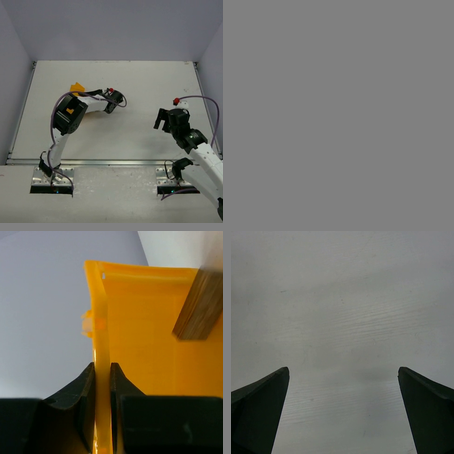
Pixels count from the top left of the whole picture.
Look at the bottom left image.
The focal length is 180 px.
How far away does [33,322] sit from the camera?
54.9 centimetres

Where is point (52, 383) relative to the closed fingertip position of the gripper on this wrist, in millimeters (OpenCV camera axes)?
(-181, 103, 424)

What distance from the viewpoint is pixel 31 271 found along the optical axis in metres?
0.529

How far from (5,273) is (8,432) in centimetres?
61.3

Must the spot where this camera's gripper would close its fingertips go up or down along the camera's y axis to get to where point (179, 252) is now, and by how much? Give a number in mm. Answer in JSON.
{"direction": "up", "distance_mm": 143}

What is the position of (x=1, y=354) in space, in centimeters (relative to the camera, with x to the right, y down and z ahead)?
(-34.6, 3.7, 56.8)

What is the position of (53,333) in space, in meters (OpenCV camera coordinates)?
(-0.175, -0.027, 0.551)

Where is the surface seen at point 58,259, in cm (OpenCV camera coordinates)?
(-15.4, -24.0, 52.3)

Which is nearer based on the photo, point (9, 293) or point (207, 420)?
point (207, 420)

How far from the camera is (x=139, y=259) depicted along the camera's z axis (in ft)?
1.667

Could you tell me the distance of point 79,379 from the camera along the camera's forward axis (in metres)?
0.103

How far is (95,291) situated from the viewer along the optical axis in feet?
0.425

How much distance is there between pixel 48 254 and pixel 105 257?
0.168 m

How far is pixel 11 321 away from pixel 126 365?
18.68 inches

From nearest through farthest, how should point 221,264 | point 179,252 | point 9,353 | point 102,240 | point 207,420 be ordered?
point 207,420, point 221,264, point 179,252, point 102,240, point 9,353

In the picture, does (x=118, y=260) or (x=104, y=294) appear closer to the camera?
(x=104, y=294)

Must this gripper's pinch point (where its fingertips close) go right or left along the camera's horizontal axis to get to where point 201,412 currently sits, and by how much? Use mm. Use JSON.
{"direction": "right", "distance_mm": 23}

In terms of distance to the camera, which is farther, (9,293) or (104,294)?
(9,293)

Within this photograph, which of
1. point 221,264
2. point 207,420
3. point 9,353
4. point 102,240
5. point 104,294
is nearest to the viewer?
point 207,420

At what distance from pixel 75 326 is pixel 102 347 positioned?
438mm

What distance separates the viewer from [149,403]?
0.121ft

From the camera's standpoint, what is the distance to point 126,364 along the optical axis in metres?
0.212

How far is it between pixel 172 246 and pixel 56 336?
0.408 m

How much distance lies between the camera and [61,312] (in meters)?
0.542

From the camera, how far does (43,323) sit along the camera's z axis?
0.548 meters

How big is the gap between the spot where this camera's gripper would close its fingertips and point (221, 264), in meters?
0.135

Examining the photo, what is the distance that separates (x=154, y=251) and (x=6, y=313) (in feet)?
1.491
